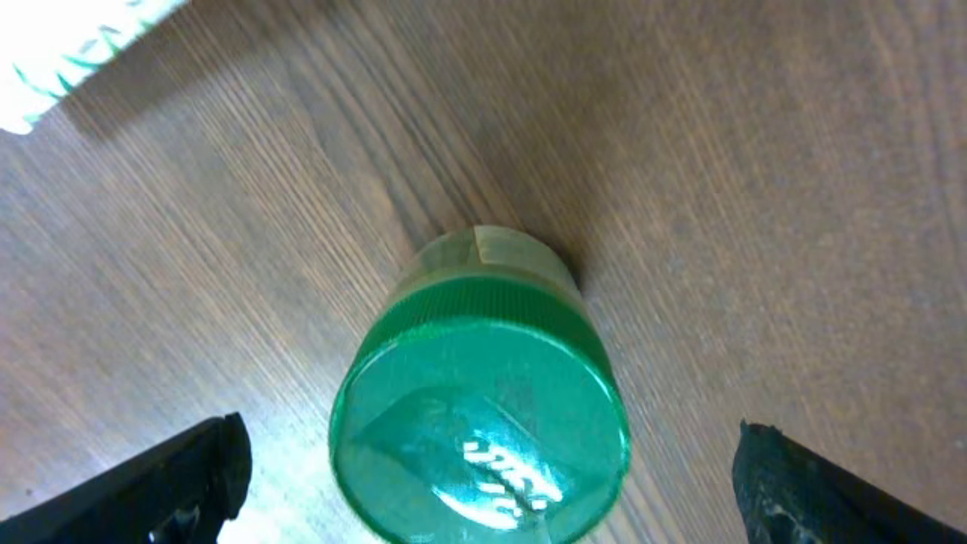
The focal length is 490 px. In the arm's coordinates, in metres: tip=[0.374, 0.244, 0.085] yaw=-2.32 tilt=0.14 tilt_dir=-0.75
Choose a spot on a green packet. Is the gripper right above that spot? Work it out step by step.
Green packet: at (62, 35)
Spot straight below the gripper: (478, 425)
Error right in the picture ≈ -0.119 m
Error up in the picture ≈ 0.084 m
Picture right, in the arm's axes = (cos(yaw), sin(yaw)) = (cos(-2.32), sin(-2.32)) = (-0.681, -0.732)
Picture up, in the arm's axes = (-sin(yaw), cos(yaw)) = (0.732, -0.681)
Move = error right · picture right + error up · picture up = -0.119 · (-0.681, -0.732) + 0.084 · (0.732, -0.681) = (0.143, 0.030) m
Target = tip + move = (0.374, 0.244) + (0.143, 0.030) = (0.517, 0.274) m
Distance to move = √(0.143² + 0.030²) = 0.146 m
Lined up (within 0.02 m)? 0.146 ≥ 0.02, so no
